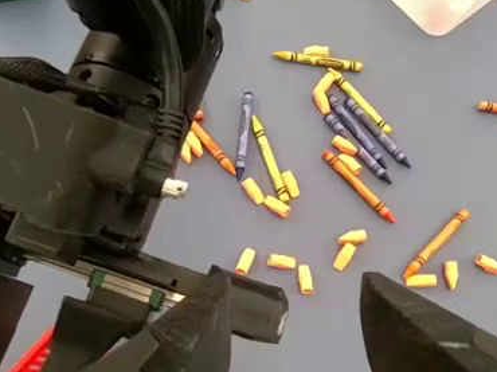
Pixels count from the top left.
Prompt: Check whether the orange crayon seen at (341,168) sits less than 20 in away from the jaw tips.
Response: yes

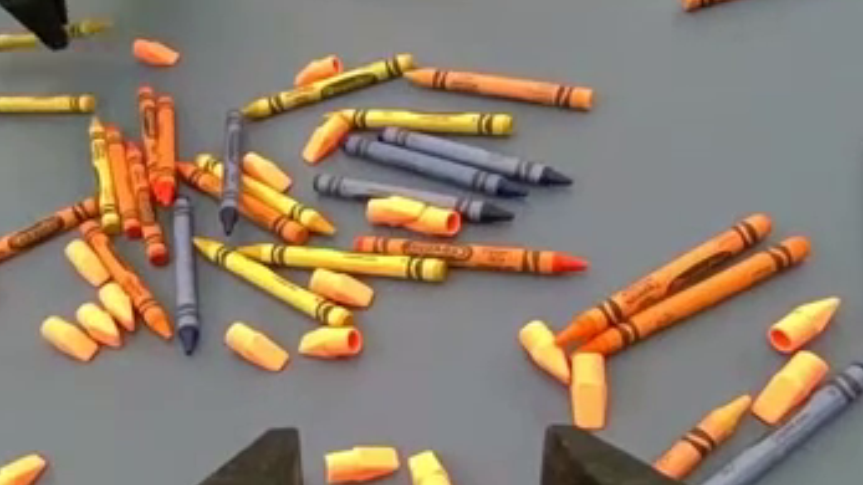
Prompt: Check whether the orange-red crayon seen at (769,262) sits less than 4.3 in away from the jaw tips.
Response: no

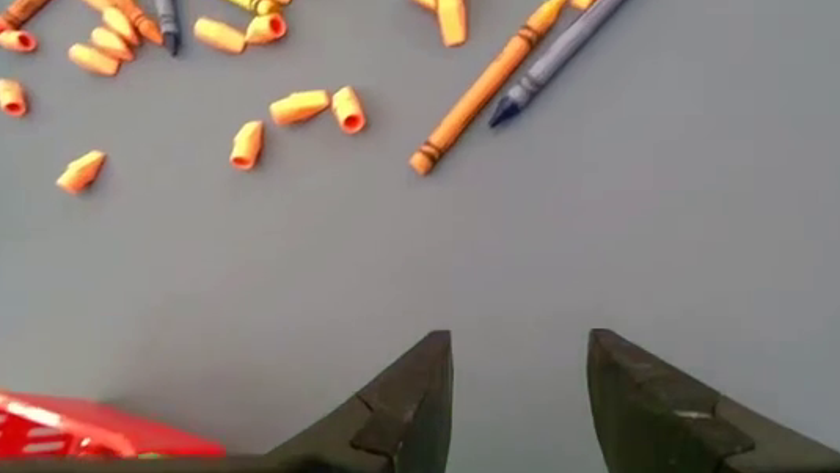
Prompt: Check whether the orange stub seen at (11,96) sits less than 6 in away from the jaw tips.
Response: no

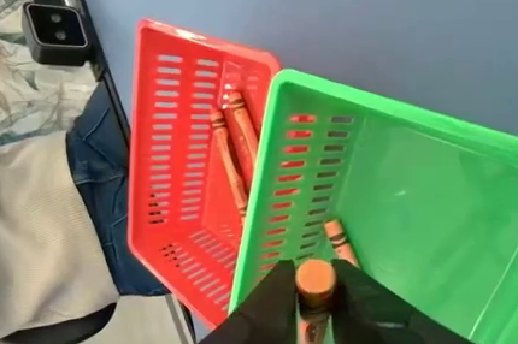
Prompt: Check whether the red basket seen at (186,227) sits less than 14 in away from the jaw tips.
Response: yes

